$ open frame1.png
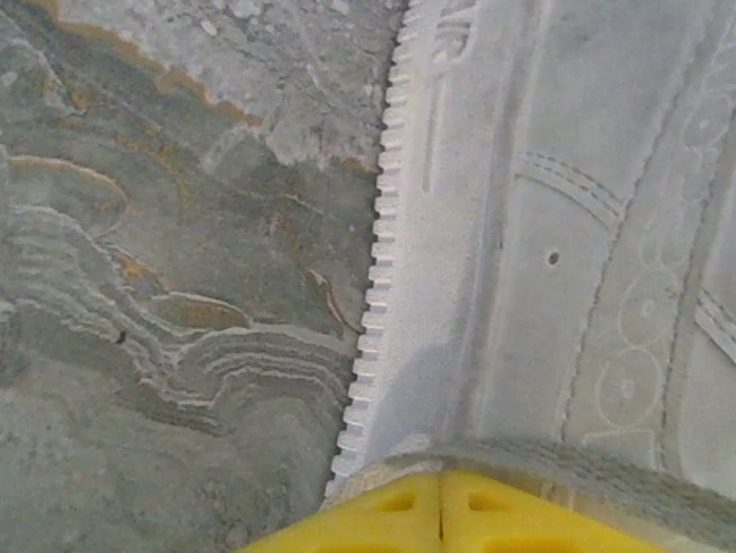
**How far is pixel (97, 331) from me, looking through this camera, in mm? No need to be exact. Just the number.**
97

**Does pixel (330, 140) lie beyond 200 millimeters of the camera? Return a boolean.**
False

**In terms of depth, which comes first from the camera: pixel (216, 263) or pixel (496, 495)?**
pixel (496, 495)

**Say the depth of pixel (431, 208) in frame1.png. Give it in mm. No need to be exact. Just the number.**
117

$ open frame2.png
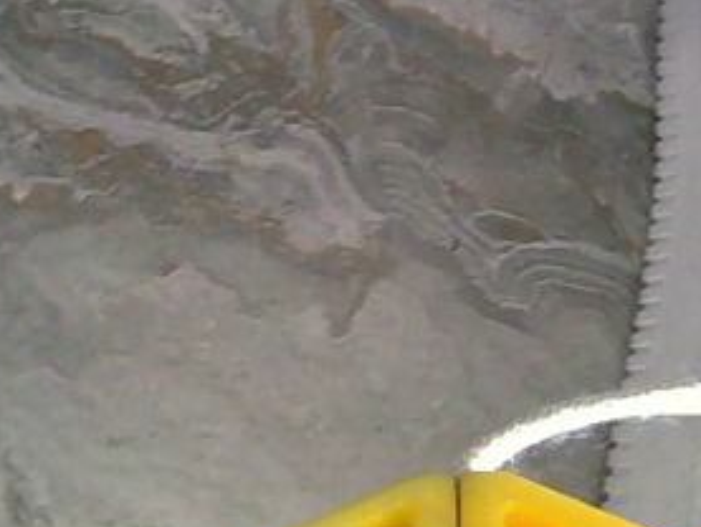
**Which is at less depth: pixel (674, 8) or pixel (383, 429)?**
pixel (383, 429)

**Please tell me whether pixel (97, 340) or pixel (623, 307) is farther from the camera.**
pixel (623, 307)

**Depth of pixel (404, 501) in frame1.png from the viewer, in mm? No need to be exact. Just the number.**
81

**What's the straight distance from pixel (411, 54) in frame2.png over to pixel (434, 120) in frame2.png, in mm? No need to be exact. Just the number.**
14

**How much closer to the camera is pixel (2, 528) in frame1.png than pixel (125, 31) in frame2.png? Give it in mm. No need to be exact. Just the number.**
76

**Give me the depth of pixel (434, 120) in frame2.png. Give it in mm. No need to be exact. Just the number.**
189

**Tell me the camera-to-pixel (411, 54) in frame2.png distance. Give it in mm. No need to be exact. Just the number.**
189

